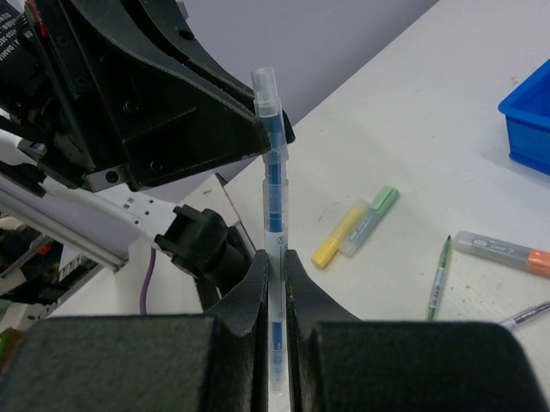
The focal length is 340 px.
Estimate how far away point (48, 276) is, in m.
1.555
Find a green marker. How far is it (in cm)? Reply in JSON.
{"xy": [371, 215], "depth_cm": 46.5}
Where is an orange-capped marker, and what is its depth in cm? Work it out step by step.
Pixel: (503, 251)
Endpoints: (499, 264), (505, 241)
Size in the image = sqrt((505 - 499)**2 + (264 - 241)**2) = 24 px
Real size ~ 2.5 cm
Distance = focal length * real size / size in the image = 340 * 2.5 / 24 = 35.4 cm
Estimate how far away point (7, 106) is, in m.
0.208
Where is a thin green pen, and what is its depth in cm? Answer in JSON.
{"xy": [438, 278], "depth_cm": 37.2}
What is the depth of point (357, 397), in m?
0.029
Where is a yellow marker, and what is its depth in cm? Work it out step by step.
Pixel: (337, 243)
Endpoints: (315, 266), (362, 204)
Size in the image = sqrt((362 - 315)**2 + (266 - 204)**2) = 78 px
Real size ~ 11.2 cm
Distance = focal length * real size / size in the image = 340 * 11.2 / 78 = 48.8 cm
